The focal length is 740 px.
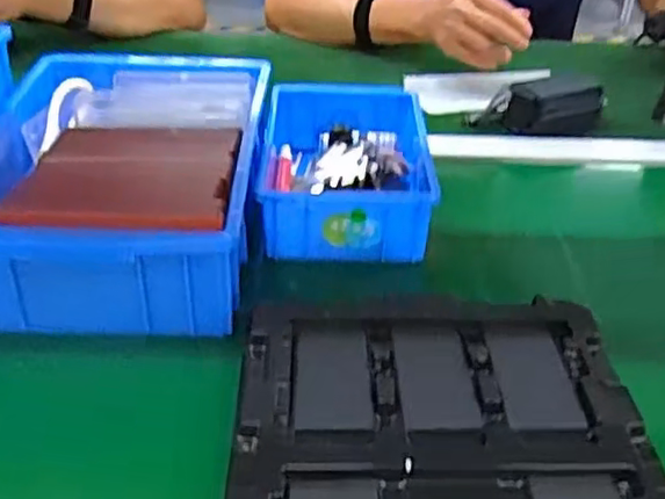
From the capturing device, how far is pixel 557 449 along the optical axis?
1.258 ft

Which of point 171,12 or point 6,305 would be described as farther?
point 171,12

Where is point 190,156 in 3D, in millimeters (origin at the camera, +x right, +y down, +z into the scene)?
(-108, -71, 565)

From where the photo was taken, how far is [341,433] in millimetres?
393

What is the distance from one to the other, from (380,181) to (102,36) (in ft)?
1.645

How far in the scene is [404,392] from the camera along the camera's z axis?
419mm

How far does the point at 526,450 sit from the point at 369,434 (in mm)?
82

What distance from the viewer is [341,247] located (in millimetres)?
559

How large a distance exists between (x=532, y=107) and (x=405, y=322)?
0.350 meters

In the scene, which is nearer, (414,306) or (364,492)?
(364,492)

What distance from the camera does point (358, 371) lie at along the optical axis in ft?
1.424

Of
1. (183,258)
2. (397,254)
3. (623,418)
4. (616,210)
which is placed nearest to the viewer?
(623,418)

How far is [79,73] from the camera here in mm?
662

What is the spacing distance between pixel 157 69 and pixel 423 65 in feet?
1.266

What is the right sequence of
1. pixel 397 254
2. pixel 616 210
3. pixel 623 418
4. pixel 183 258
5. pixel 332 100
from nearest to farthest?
pixel 623 418, pixel 183 258, pixel 397 254, pixel 332 100, pixel 616 210

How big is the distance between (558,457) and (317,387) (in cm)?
13.5

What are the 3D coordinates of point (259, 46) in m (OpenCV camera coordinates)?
(-0.091, -0.253, 0.926)

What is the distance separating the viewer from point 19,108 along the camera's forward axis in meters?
0.602

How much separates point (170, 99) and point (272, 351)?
271mm

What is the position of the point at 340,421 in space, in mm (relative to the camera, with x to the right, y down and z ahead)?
(4, 93, 399)

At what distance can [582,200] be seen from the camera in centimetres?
96.9

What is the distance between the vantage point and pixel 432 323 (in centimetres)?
47.3

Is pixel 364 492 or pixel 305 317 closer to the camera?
pixel 364 492
